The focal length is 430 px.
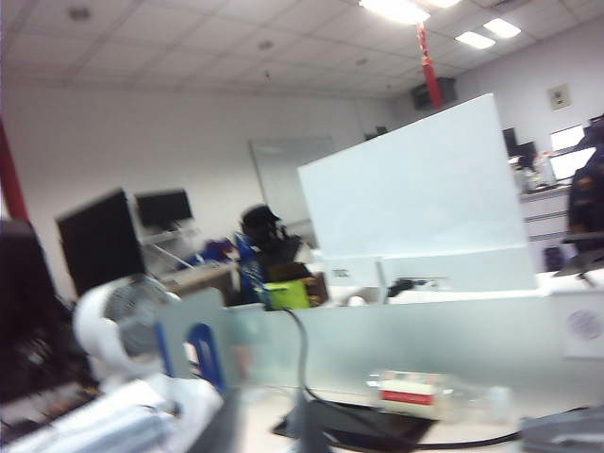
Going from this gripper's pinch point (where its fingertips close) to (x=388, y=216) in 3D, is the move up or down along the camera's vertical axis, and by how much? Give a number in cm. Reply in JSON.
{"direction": "up", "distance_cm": 5.5}

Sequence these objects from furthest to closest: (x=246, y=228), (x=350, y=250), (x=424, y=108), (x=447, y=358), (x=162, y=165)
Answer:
(x=424, y=108)
(x=162, y=165)
(x=246, y=228)
(x=350, y=250)
(x=447, y=358)

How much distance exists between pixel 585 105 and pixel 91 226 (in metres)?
5.516

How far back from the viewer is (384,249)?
0.912 m

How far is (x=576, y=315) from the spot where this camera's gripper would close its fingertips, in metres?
0.556

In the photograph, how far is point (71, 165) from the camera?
378.2 cm

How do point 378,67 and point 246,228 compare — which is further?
point 378,67

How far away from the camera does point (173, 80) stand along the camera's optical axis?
14.515ft

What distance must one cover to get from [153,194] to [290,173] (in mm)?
1863

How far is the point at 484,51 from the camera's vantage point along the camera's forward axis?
5.402 metres

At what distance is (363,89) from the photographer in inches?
235.02

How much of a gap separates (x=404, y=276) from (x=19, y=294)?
1101mm

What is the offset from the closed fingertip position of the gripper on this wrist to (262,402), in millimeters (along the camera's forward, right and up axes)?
(767, -81, -318)

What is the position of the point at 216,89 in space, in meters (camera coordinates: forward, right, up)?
(4.873, -1.030, 1.540)

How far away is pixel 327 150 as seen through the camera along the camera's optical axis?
19.420 feet

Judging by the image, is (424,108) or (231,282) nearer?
(231,282)

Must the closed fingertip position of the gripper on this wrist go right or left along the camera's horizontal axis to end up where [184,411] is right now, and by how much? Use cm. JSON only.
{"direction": "left", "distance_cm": 21.3}

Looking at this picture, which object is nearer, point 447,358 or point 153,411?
point 447,358

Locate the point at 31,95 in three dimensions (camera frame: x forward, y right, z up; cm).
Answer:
(367.4, -235.5, 110.4)

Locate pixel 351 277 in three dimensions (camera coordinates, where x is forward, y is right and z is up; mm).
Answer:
(1022, 105, -126)

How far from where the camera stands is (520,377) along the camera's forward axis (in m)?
0.597

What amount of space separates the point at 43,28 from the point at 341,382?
135.57 inches

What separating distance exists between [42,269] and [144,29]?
2.697 metres

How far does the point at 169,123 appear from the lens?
14.910 ft

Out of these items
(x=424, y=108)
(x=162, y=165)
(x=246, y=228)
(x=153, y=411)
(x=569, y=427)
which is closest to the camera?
(x=569, y=427)

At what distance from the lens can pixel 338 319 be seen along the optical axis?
0.785 metres

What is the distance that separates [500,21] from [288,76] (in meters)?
2.380
